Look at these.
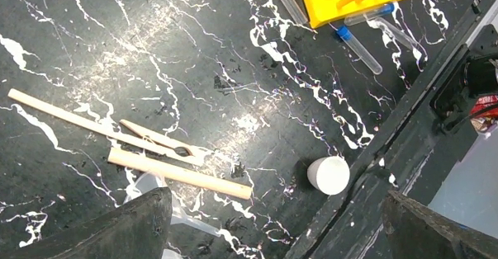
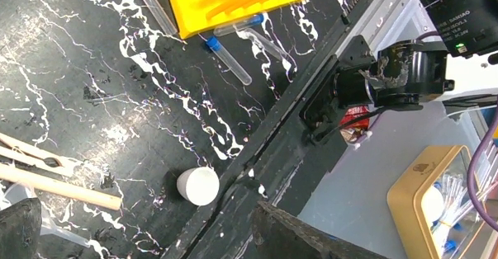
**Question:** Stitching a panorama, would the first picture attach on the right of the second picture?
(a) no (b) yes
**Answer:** a

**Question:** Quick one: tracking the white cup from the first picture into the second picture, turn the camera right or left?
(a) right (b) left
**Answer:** b

